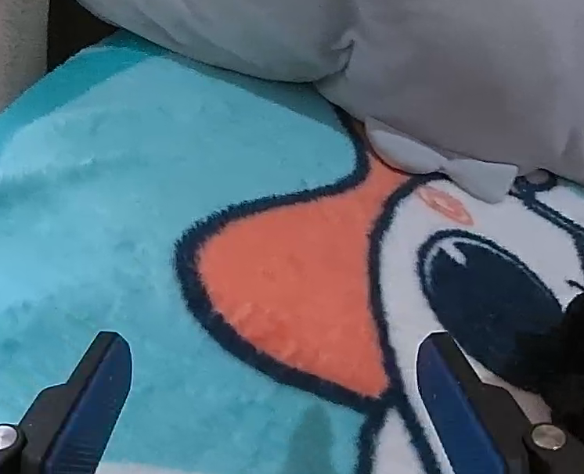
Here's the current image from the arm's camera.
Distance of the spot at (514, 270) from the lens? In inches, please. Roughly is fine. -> 10in
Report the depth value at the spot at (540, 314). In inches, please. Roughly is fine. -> 9in
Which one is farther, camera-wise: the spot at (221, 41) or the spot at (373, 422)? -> the spot at (221, 41)
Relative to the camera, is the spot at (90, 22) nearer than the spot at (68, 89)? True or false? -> false
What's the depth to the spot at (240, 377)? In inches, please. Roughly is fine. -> 6in
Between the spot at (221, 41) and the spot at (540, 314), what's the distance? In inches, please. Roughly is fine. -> 9in
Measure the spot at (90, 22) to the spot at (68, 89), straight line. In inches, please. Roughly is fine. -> 4in
